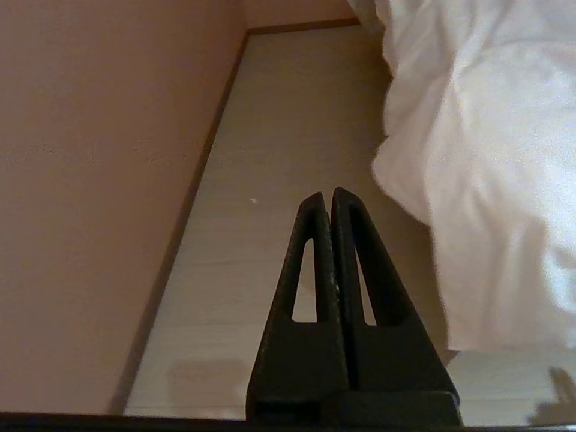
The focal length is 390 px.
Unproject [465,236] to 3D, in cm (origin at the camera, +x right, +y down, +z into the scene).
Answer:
(23.6, 2.7, 51.0)

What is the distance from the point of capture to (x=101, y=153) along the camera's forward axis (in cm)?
77.8

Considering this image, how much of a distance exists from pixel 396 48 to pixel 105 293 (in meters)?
0.726

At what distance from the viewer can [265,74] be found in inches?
71.17

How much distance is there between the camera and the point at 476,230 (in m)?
0.493

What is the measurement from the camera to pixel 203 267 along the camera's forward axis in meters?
1.036

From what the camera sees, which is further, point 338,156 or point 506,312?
point 338,156

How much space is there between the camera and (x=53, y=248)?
637 mm

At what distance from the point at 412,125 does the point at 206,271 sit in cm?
66.4

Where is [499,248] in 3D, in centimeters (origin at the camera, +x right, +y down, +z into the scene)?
(26.5, 4.1, 47.9)

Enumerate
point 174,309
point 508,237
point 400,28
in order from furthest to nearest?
point 174,309, point 400,28, point 508,237

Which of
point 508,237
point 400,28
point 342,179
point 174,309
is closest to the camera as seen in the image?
point 508,237

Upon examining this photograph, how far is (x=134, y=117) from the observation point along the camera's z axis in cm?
91.1

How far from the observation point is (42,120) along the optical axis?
24.60 inches

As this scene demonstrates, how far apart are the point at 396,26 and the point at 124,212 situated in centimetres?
67.3

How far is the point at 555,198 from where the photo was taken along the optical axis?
42.7 cm

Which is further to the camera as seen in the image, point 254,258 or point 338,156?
point 338,156

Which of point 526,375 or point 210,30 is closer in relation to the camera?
point 526,375

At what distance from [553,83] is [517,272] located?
9.04 inches

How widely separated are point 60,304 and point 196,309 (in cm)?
35.0

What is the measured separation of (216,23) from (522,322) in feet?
5.072

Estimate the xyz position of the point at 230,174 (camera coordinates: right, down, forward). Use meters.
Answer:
(-0.188, -0.136, 1.304)

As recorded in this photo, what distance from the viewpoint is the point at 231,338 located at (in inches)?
34.58
